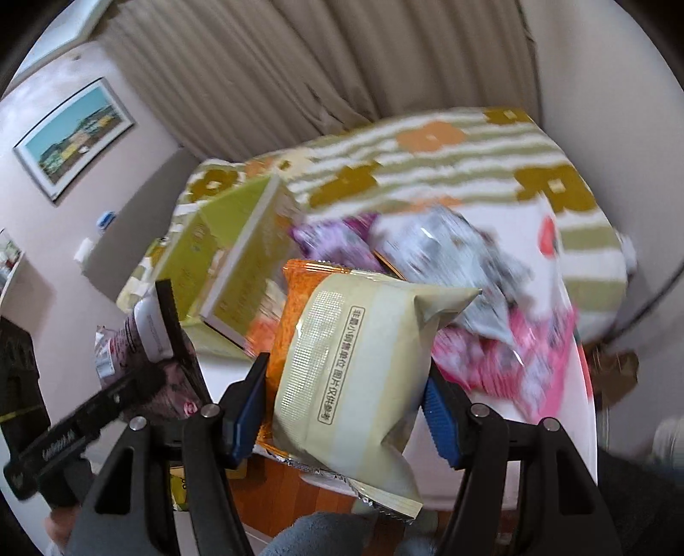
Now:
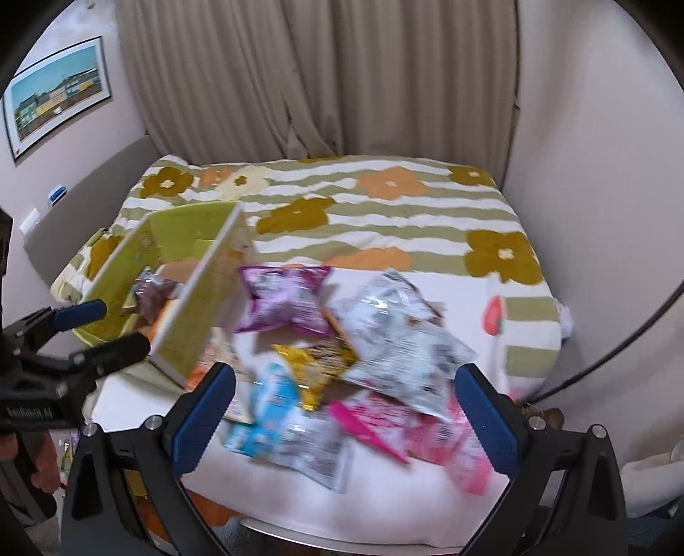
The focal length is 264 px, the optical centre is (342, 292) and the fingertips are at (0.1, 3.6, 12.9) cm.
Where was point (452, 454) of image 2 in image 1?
[519, 382]
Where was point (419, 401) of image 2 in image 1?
[478, 320]
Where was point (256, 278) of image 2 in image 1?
[306, 235]
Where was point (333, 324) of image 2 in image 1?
[385, 263]
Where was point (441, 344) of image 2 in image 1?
[493, 260]
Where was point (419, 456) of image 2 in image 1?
[486, 389]
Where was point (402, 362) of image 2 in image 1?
[455, 282]
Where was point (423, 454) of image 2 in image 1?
[489, 387]
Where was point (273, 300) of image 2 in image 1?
[324, 250]
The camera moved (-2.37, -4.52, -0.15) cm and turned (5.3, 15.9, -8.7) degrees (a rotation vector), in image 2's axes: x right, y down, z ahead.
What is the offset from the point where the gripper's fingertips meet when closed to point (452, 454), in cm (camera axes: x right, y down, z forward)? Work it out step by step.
Same point in image 1: (519, 382)
Lens distortion: too large to triangulate
Depth ≈ 20.0 cm
Right of the camera ≈ 10.5 cm
Down from the camera ≈ 15.5 cm
Offset = (right, down, depth) − fingertips = (10.5, 15.5, 20.0) − (0.1, 3.6, 12.9) = (10.4, 11.9, 7.1) cm
If I closed now, would that point be between the fingertips? no
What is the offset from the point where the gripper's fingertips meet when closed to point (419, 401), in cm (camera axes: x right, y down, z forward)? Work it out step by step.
Same point in image 1: (478, 320)
Lens distortion: too large to triangulate
Depth ≈ 22.0 cm
Right of the camera ≈ 7.1 cm
Down from the camera ≈ 10.0 cm
Offset = (right, down, depth) − fingertips = (7.1, 10.0, 22.0) − (0.1, 3.6, 12.9) = (7.0, 6.4, 9.1) cm
If I closed now, would that point be between the fingertips? no
